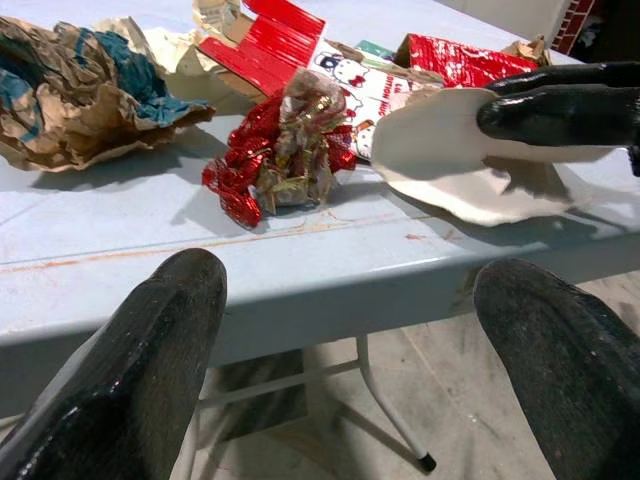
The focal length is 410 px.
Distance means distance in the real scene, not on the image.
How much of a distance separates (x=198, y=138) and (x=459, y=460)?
0.86m

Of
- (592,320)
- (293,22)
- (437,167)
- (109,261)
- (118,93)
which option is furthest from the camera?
(293,22)

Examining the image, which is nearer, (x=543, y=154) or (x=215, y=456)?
(x=543, y=154)

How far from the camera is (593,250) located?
0.21 m

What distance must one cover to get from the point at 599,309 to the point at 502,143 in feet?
0.51

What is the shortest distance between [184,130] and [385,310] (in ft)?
0.51

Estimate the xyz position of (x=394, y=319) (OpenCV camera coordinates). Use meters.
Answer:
(0.033, 0.037, 0.190)

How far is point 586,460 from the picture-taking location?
65 mm

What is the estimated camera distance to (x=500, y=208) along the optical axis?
0.650ft

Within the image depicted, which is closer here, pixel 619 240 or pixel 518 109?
pixel 518 109

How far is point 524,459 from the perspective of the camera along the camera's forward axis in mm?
848

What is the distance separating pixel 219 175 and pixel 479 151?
13.2 centimetres

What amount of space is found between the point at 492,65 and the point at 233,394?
724 millimetres

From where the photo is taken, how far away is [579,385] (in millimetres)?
66

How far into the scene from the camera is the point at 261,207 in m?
0.18

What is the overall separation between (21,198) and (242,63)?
4.92 inches

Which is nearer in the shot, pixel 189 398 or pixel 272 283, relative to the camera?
pixel 189 398

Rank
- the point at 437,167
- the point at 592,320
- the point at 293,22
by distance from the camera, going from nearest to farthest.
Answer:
1. the point at 592,320
2. the point at 437,167
3. the point at 293,22

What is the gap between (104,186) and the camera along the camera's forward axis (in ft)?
0.62

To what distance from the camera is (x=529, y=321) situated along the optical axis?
0.08m

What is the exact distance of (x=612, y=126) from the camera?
0.16 metres

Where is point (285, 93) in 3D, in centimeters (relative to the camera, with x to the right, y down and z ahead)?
(-1.7, -6.4, 17.7)

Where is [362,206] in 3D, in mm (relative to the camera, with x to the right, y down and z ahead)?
(19, -17, 202)
